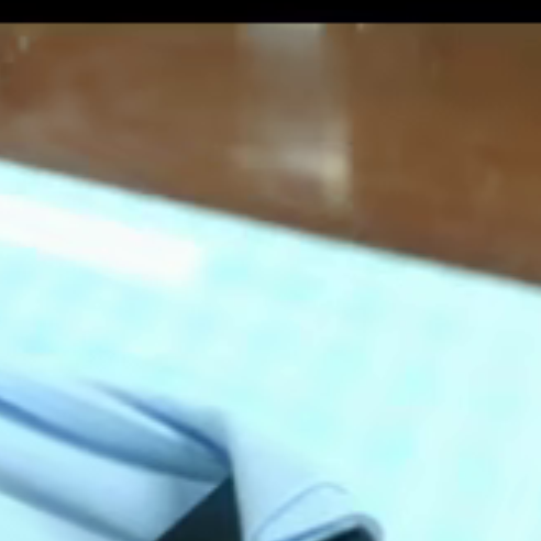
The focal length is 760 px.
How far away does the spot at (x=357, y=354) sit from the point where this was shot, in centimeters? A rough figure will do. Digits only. 69
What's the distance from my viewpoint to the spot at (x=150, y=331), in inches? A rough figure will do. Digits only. 28
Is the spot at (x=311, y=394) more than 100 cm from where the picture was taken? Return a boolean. False
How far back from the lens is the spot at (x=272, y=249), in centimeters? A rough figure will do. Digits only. 78
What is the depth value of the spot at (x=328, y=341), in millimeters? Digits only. 701
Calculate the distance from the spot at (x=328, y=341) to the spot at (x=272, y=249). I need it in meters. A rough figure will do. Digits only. 0.13
